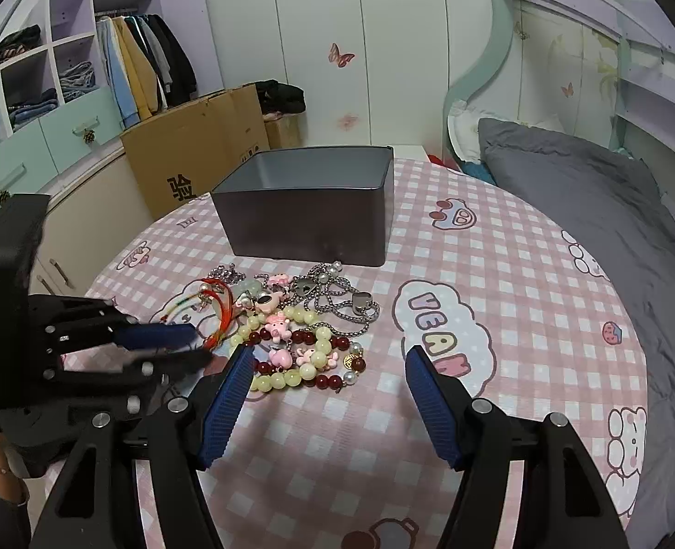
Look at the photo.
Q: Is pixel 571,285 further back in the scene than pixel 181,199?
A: No.
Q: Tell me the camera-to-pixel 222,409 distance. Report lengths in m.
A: 0.074 meters.
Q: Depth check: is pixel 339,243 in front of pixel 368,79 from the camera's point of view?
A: Yes.
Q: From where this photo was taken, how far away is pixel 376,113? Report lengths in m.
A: It's about 1.237 meters away.
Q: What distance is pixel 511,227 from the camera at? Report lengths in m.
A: I'd estimate 0.245 meters.
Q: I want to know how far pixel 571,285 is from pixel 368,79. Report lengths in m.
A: Best guess: 1.322 meters.
